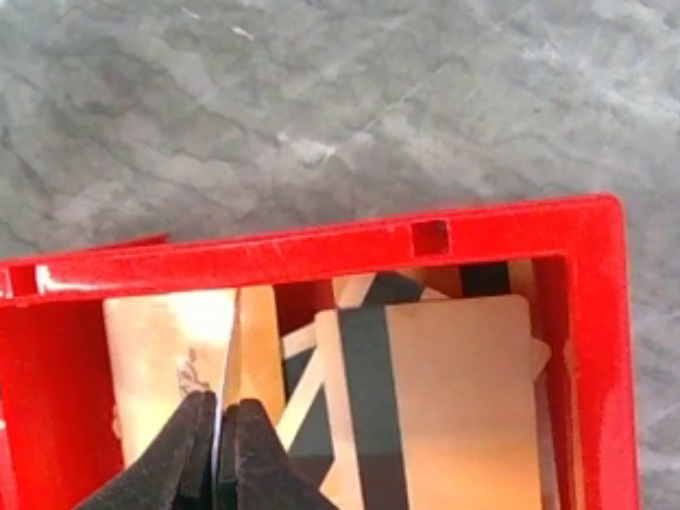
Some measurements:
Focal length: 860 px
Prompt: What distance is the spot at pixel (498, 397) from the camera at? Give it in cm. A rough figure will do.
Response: ~22 centimetres.

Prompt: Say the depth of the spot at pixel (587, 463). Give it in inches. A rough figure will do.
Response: ~7 inches.

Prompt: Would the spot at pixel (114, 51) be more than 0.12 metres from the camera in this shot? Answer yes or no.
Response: Yes.

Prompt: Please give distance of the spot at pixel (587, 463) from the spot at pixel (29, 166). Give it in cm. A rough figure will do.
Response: ~19 centimetres.

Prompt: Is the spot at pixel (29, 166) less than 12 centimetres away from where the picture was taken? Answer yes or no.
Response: No.

